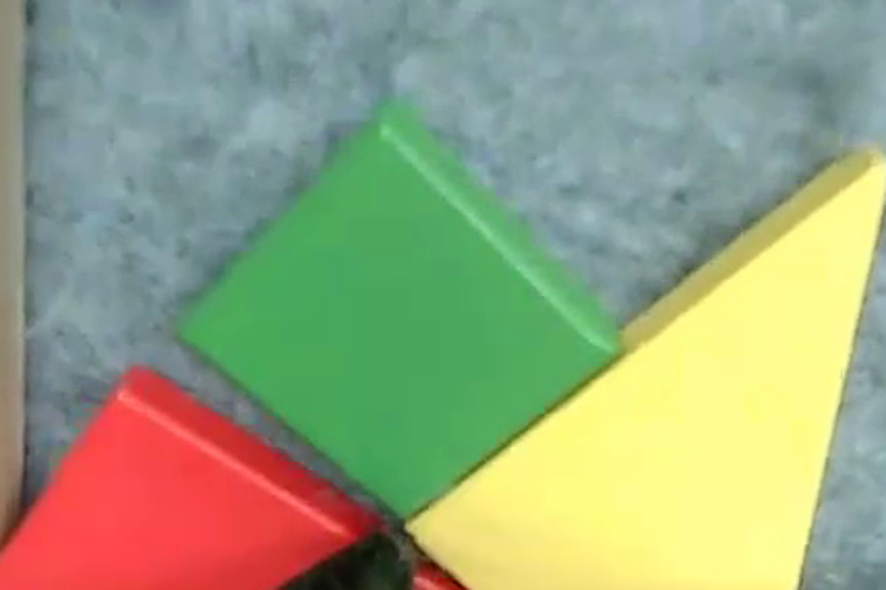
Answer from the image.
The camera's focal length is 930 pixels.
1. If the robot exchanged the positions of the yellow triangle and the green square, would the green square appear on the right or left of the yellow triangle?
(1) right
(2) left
1
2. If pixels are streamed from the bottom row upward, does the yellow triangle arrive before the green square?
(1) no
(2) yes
2
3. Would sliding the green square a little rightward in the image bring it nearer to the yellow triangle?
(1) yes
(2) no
1
